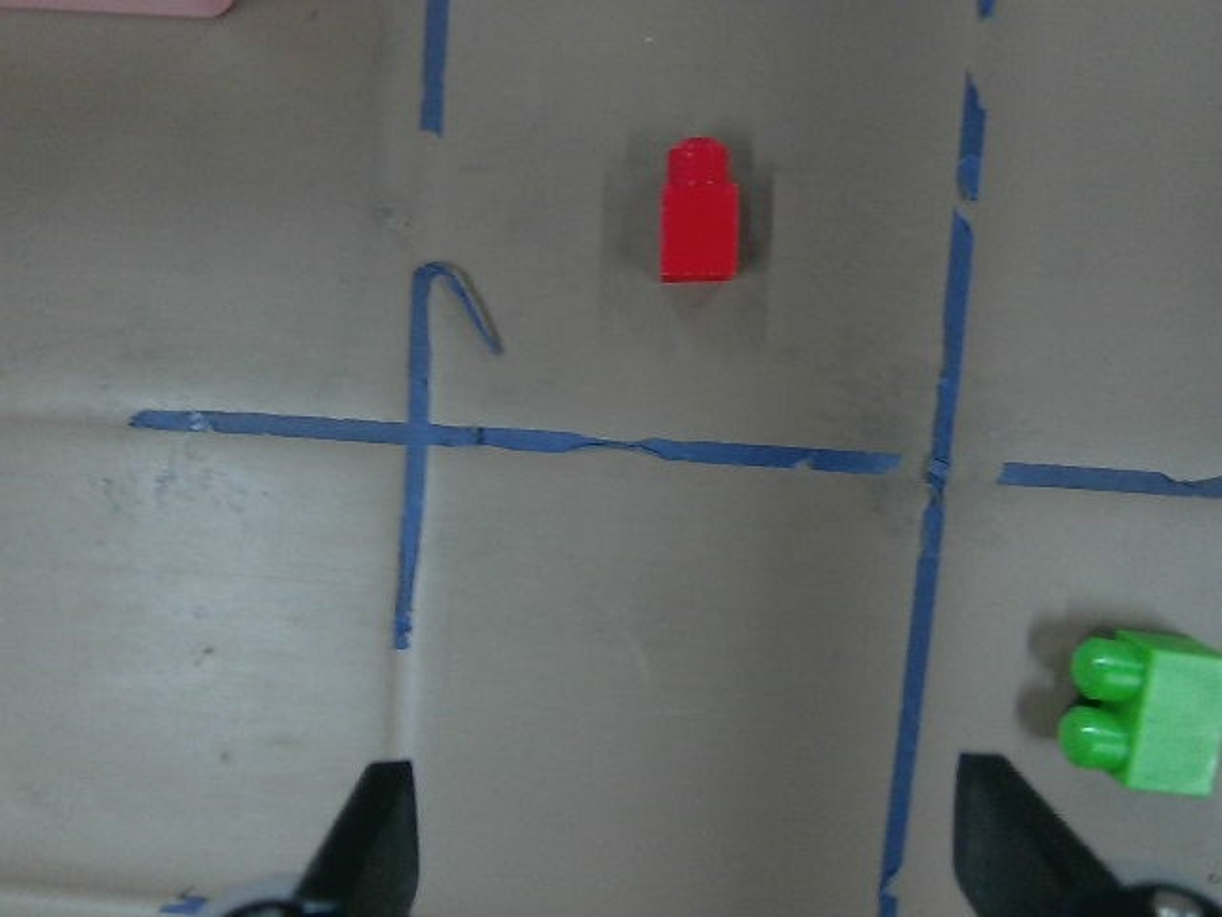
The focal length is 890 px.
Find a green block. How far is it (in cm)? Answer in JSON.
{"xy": [1152, 734], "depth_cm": 37.8}
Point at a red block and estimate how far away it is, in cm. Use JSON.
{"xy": [697, 195], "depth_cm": 36.5}
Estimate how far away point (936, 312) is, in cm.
39.7
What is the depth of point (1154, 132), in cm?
38.6
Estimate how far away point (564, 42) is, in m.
0.390
